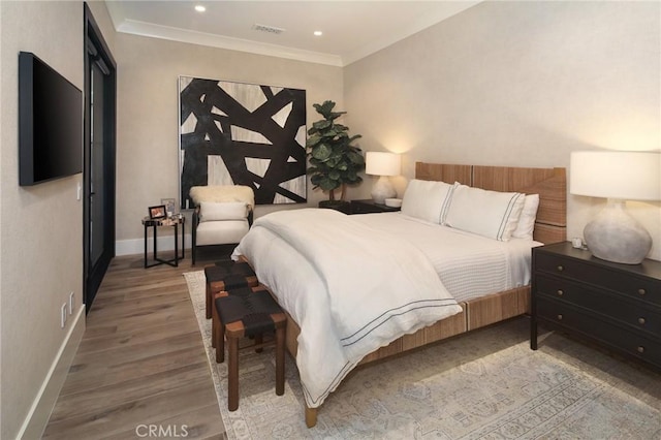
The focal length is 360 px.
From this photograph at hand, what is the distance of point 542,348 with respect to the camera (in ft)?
8.36

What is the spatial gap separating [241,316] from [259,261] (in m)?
0.69

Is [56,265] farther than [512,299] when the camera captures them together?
No

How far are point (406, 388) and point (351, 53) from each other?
194 inches

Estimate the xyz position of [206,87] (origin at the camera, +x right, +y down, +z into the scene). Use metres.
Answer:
(-1.70, -1.81, 4.96)

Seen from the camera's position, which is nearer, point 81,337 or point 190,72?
point 81,337

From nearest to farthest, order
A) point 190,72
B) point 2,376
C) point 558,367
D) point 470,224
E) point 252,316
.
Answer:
point 2,376, point 252,316, point 558,367, point 470,224, point 190,72

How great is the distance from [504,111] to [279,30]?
2.97 metres

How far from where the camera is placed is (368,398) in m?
1.99

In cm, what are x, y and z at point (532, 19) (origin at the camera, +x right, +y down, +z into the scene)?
(167, -166, 301)

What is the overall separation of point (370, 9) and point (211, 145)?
2.68 m

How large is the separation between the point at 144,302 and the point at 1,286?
205 centimetres

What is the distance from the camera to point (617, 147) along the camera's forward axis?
2.53 metres

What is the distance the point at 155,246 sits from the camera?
439cm

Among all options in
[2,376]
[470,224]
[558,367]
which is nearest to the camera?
[2,376]

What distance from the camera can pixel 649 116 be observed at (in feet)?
7.69

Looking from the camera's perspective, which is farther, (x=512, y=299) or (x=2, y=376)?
(x=512, y=299)

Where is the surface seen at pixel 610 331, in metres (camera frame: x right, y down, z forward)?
(1.62, 0.64, 2.10)

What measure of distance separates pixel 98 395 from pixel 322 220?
5.60 feet

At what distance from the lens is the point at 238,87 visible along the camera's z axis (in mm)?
5156

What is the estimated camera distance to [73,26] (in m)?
2.37

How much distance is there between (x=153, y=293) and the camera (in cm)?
346

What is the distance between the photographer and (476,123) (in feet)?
11.8
